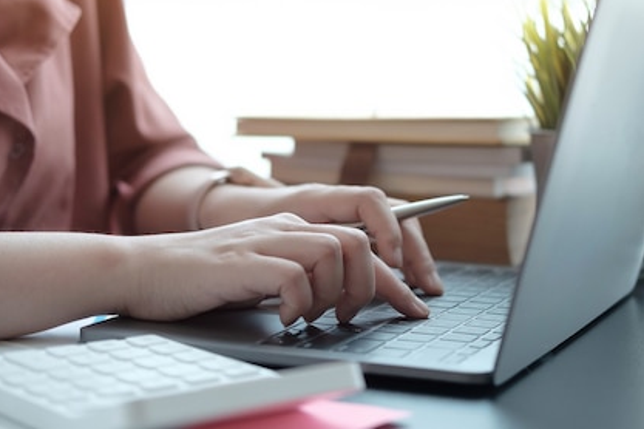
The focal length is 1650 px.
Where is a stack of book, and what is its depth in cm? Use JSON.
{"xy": [422, 173], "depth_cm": 137.9}
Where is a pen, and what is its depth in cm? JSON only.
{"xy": [422, 207], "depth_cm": 112.3}
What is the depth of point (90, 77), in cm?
141.9
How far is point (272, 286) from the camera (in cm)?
94.0
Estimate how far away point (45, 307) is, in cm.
95.4
